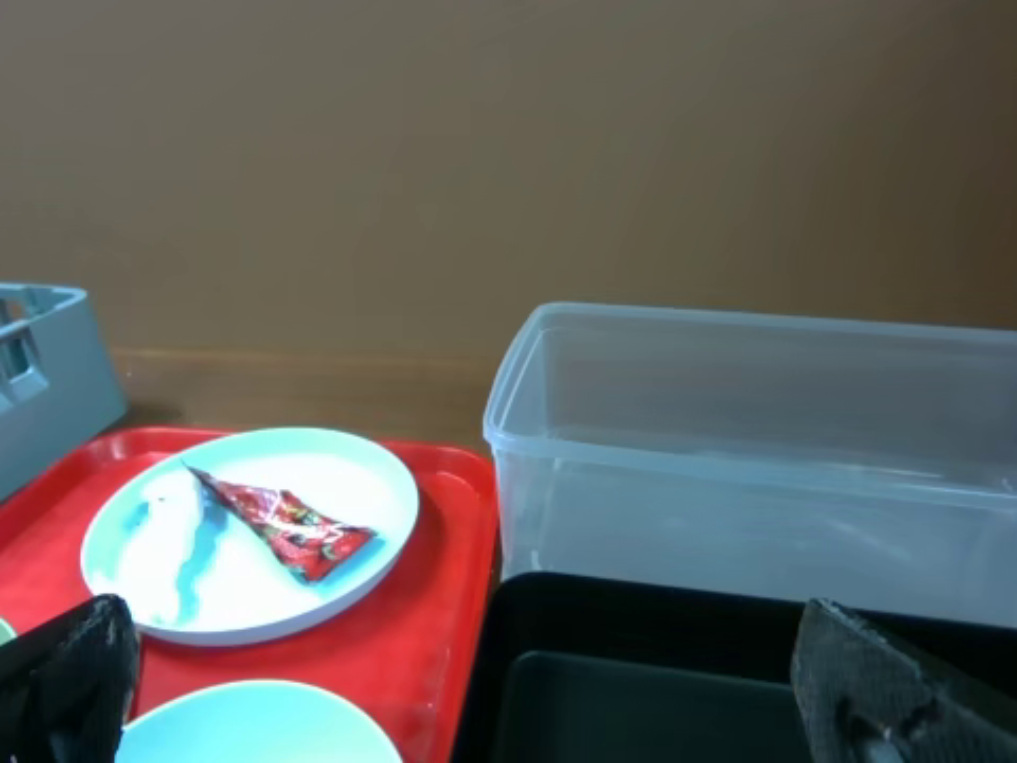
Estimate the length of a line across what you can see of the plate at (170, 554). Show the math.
Physical span ≈ 18.0 cm
Edges: (92, 590), (414, 483)
Span in pixels = √((414 - 92)² + (590 - 483)²) = 339 px
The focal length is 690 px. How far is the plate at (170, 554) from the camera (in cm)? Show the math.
Distance = focal length × physical span / span in pixels = 690 × 18.0 / 339 = 36.6 cm
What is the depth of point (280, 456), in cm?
46.6
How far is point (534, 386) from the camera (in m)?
0.409
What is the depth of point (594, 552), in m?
0.326
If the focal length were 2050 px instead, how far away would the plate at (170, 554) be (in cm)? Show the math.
Distance = focal length × physical span / span in pixels = 2050 × 18.0 / 339 = 108.8 cm
